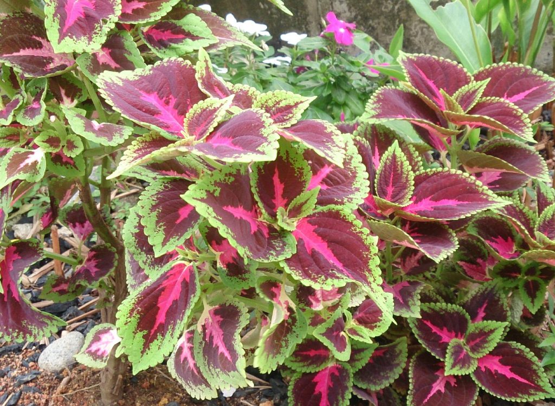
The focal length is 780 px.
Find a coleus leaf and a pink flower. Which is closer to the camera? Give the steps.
Coleus leaf: at (238, 213), depth ≈ 49.0 cm
Pink flower: at (340, 29), depth ≈ 93.0 cm
Comparison: 49.0 < 93.0
Answer: coleus leaf
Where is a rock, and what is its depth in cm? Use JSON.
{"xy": [61, 352], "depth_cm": 73.8}
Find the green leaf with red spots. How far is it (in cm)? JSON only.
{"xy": [157, 315], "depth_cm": 51.7}
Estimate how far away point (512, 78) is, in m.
0.636
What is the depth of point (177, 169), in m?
0.527
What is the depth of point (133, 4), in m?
0.558
